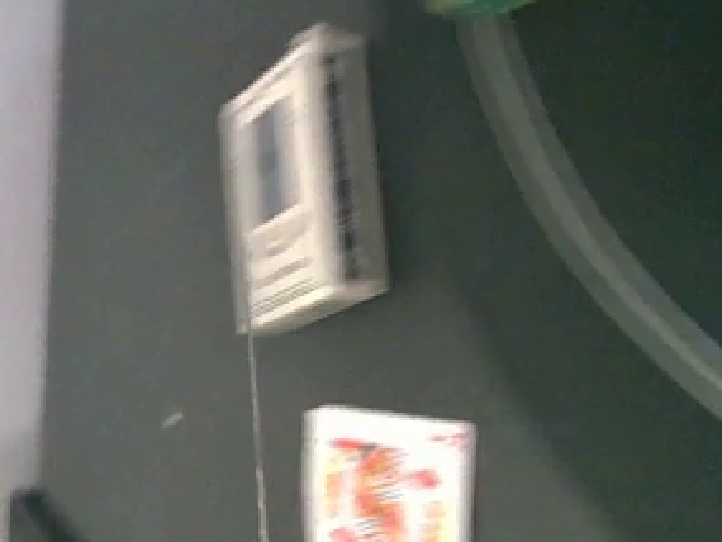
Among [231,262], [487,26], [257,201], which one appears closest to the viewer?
[487,26]

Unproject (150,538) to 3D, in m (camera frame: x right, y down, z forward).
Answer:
(-0.109, 0.139, 0.500)

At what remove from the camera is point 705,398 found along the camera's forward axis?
0.719ft

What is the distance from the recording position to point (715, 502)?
8.48 inches

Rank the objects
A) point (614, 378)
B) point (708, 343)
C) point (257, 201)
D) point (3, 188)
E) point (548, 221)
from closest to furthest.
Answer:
point (708, 343) → point (614, 378) → point (548, 221) → point (257, 201) → point (3, 188)

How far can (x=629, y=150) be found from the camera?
0.787 ft

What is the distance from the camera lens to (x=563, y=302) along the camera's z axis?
0.255 metres

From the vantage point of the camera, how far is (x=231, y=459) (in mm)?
418

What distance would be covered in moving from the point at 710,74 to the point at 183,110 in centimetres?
30.2

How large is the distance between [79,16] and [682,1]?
0.484 m

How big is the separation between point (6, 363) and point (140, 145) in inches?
12.08

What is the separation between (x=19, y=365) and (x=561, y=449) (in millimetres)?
592

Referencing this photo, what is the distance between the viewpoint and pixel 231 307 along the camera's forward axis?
16.58 inches

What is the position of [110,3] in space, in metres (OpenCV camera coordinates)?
(-0.146, -0.156, 0.573)

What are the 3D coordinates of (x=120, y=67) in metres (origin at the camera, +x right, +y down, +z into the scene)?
(-0.137, -0.115, 0.556)

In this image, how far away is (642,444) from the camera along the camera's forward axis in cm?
23.2

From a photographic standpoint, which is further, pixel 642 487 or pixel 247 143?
pixel 247 143

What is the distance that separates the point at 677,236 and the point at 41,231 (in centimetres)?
61.2

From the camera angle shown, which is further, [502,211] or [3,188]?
[3,188]

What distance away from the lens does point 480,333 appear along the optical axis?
283 millimetres

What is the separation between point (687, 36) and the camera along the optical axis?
0.744 feet

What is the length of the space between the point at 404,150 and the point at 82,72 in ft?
1.210
